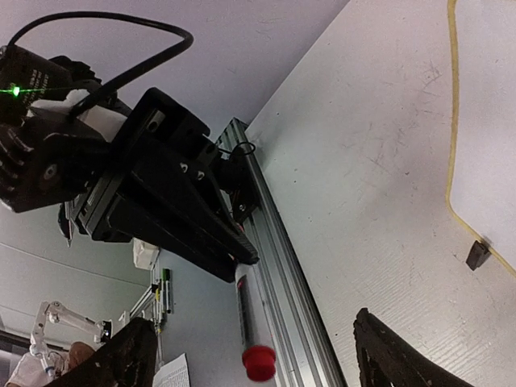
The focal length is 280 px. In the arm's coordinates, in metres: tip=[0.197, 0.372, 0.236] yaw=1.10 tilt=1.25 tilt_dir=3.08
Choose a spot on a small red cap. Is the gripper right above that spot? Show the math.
Small red cap: pixel (259, 359)
Where the gripper would land: (433, 327)
Error right in the picture ≈ 0.004 m
Error up in the picture ≈ -0.010 m
Picture right, in the arm's axes = (cos(yaw), sin(yaw)) = (cos(1.10), sin(1.10)) = (0.454, 0.891)
Picture up, in the arm's axes = (-sin(yaw), cos(yaw)) = (-0.891, 0.454)
Move = error right × picture right + error up × picture up = 0.004 × (0.454, 0.891) + (-0.010) × (-0.891, 0.454) = (0.011, -0.001) m
New position = tip + move = (0.197, 0.372) + (0.011, -0.001) = (0.208, 0.371) m
Distance to move = √(0.011² + (-0.001)²) = 0.011 m
Lined up (within 0.02 m)? 0.011 < 0.02, so yes
